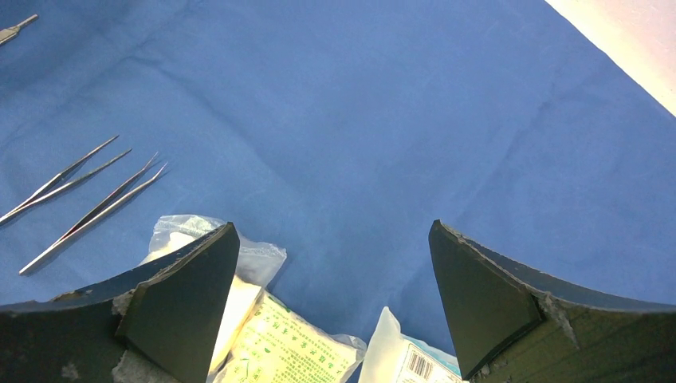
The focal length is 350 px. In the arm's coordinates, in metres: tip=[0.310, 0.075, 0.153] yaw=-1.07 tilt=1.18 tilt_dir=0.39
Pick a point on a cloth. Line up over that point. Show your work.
Cloth: at (351, 120)
Spot straight below the gripper: (290, 259)
Offset right in the picture ~ 0.052 m
Offset up in the picture ~ 0.130 m
Picture right, in the arm's axes = (cos(yaw), sin(yaw)) = (cos(-1.07), sin(-1.07)) = (0.480, -0.877)
Picture up, in the arm's axes = (-sin(yaw), cos(yaw)) = (0.877, 0.480)
Move = offset right * picture right + offset up * picture up = 0.052 * (0.480, -0.877) + 0.130 * (0.877, 0.480) = (0.139, 0.017) m
Target = tip + move = (0.310, 0.075) + (0.139, 0.017) = (0.449, 0.092) m
Length of the move = sqrt(0.139**2 + 0.017**2) = 0.140 m
Lined up before moving (within 0.02 m)? 0.140 >= 0.02, so no
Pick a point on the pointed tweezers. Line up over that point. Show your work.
Pointed tweezers: at (106, 207)
Spot straight below the gripper: (290, 259)
Offset right in the picture ~ -0.140 m
Offset up in the picture ~ 0.036 m
Picture right, in the arm's axes = (cos(yaw), sin(yaw)) = (cos(-1.07), sin(-1.07)) = (0.480, -0.877)
Picture up, in the arm's axes = (-sin(yaw), cos(yaw)) = (0.877, 0.480)
Move = offset right * picture right + offset up * picture up = -0.140 * (0.480, -0.877) + 0.036 * (0.877, 0.480) = (-0.036, 0.140) m
Target = tip + move = (0.310, 0.075) + (-0.036, 0.140) = (0.274, 0.215) m
Length of the move = sqrt((-0.036)**2 + 0.140**2) = 0.145 m
Lined up before moving (within 0.02 m)? 0.145 >= 0.02, so no
